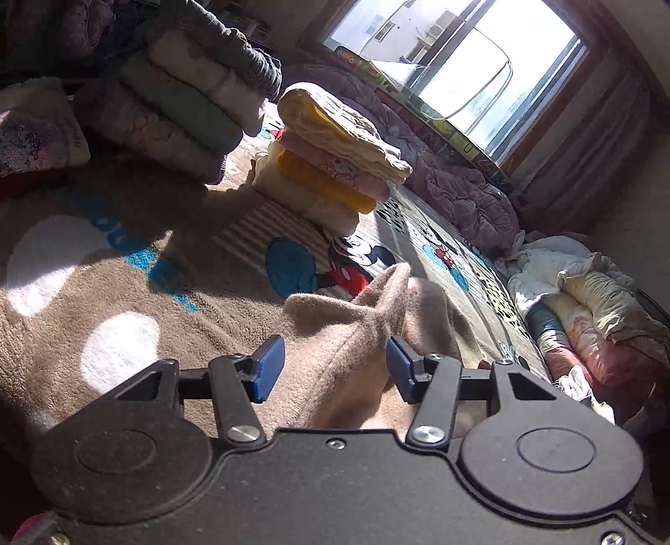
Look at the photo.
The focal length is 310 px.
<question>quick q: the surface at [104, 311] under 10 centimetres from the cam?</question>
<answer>Nope</answer>
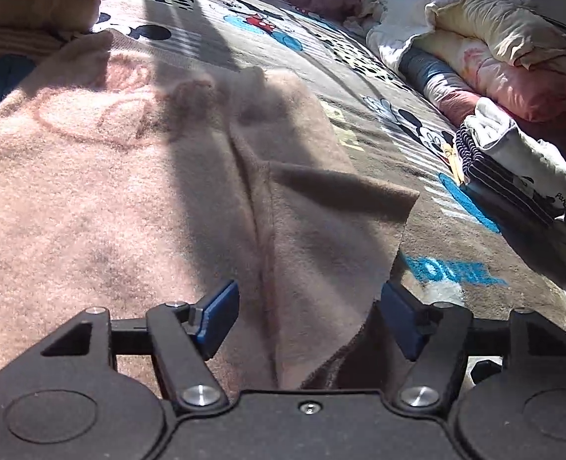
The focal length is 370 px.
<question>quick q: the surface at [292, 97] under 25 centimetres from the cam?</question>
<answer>Nope</answer>
